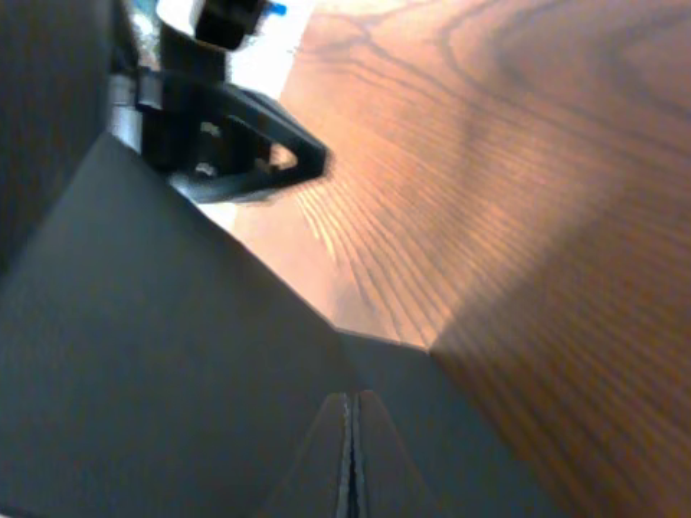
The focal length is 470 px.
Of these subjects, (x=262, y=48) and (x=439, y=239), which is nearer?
(x=439, y=239)

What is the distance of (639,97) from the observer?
248 mm

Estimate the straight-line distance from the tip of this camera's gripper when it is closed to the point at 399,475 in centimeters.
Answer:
3.1

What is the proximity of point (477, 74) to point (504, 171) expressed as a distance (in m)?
0.104

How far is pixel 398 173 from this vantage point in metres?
0.443

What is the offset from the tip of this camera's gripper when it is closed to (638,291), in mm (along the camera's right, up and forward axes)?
(142, 19, 130)

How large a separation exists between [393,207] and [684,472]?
0.296 m

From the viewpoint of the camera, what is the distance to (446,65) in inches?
16.33

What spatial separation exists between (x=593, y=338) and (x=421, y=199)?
196 mm

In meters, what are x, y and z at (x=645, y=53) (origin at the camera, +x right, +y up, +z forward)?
(0.163, 0.112, 0.251)

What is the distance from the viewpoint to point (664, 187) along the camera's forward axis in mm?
225

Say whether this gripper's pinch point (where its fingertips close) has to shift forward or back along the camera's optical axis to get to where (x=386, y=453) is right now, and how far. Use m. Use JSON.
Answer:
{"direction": "back", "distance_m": 0.024}

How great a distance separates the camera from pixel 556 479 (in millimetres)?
237

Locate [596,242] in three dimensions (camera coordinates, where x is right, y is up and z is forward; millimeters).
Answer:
(135, 9, 249)

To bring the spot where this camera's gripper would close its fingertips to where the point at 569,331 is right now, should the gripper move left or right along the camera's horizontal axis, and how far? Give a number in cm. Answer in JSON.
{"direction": "right", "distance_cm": 12.1}

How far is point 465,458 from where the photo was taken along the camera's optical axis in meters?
0.233

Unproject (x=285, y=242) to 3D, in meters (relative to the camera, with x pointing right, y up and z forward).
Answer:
(-0.084, 0.023, 0.660)

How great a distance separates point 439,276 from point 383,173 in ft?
0.509

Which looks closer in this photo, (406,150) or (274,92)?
(406,150)

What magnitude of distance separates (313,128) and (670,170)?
52.1cm

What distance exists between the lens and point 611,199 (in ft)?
0.815

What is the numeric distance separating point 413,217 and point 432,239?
0.127ft

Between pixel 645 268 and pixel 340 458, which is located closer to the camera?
pixel 340 458

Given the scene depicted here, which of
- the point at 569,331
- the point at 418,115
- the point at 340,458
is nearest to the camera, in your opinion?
the point at 340,458

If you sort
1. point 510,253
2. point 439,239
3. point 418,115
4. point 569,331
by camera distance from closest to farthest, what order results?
point 569,331 < point 510,253 < point 439,239 < point 418,115

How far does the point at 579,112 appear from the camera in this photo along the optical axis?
28.0 cm

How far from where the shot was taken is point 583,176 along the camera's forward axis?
26.6 centimetres
